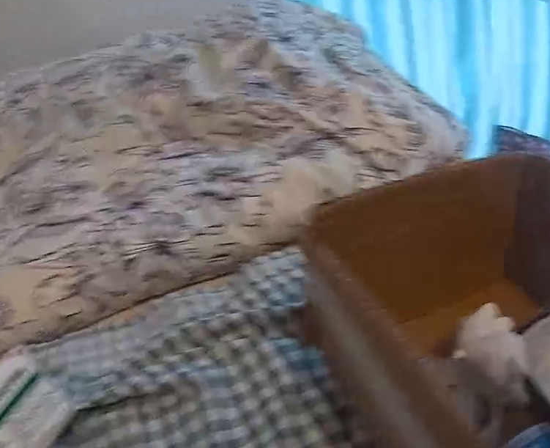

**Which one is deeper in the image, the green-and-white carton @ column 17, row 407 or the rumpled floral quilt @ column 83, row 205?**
The rumpled floral quilt is the more distant one.

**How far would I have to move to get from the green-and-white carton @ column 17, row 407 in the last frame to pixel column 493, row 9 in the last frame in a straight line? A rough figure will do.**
Looks like 1902 mm.

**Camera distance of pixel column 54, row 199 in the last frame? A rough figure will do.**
Depth: 577 mm.

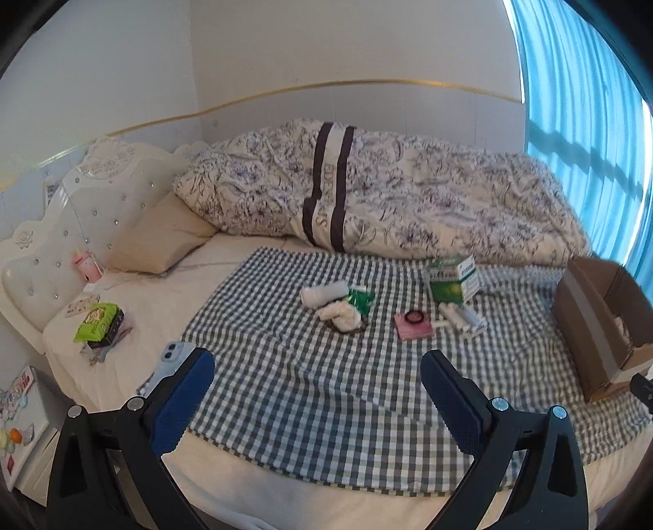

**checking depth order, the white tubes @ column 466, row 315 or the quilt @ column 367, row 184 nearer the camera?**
Going with the white tubes.

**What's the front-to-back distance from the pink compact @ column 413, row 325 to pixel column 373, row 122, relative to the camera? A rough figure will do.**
Close to 691 mm.

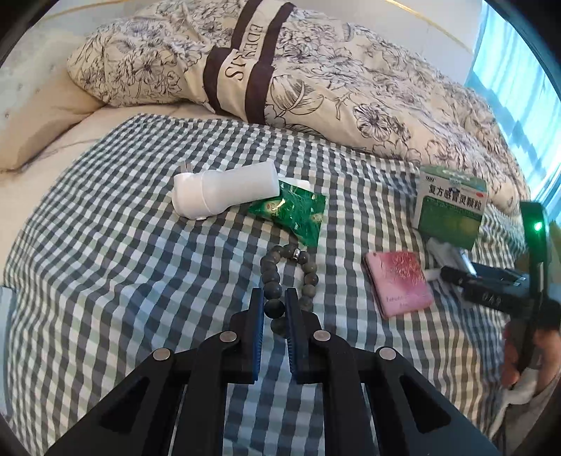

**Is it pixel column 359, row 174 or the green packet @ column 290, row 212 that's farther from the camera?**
Pixel column 359, row 174 is the farther one.

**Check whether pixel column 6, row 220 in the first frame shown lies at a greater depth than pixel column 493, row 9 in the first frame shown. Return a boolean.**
false

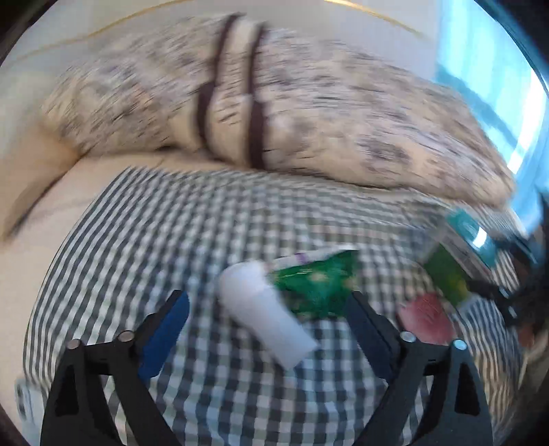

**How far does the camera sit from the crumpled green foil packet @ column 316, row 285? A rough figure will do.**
Maybe 179 mm.

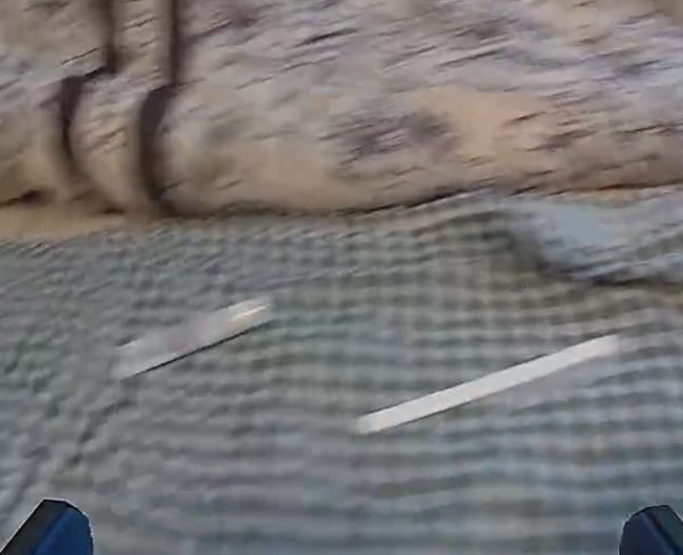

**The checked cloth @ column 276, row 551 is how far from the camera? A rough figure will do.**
317 mm, roughly.

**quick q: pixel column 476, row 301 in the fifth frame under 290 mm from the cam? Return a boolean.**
false

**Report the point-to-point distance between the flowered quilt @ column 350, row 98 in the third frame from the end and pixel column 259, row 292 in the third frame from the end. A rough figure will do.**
Around 367 mm.

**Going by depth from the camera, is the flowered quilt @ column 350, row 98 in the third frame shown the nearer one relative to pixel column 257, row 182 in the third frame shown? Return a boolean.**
false

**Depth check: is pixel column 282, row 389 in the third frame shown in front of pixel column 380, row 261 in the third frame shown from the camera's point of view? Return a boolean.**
true

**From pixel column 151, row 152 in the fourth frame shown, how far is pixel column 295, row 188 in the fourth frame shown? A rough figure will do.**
Estimated: 325 mm.

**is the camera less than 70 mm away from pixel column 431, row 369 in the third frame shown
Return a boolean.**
false

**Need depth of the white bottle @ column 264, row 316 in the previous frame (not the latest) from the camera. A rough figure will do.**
148 mm or so.

